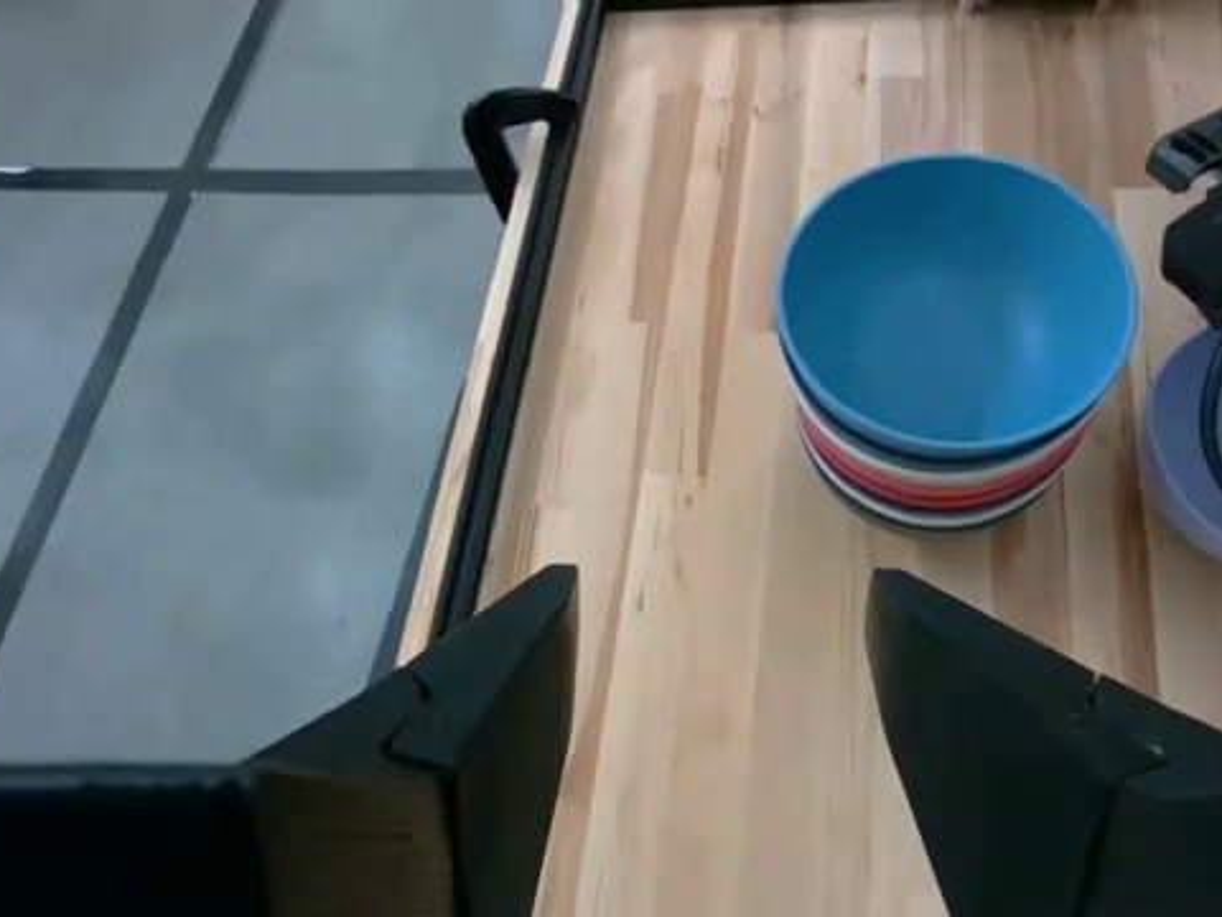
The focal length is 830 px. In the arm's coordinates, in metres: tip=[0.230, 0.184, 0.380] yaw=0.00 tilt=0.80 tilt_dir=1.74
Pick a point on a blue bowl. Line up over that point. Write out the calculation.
Blue bowl: at (958, 289)
Spot straight below the gripper: (808, 794)
Offset right in the image ≈ 0.095 m
Offset up in the image ≈ 0.230 m
Image right, in the arm's axes = (cos(yaw), sin(yaw)) = (cos(0.00), sin(0.00)) = (1.000, 0.000)
Image up, in the arm's axes = (-sin(yaw), cos(yaw)) = (0.000, 1.000)
Move = offset right · image right + offset up · image up = 0.095 · (1.000, 0.000) + 0.230 · (0.000, 1.000) = (0.095, 0.230) m
Goal = tip + move = (0.230, 0.184) + (0.095, 0.230) = (0.325, 0.414) m
Length of the move = √(0.095² + 0.230²) = 0.249 m
Lined up already (within 0.02 m)? 0.249 ≥ 0.02, so no
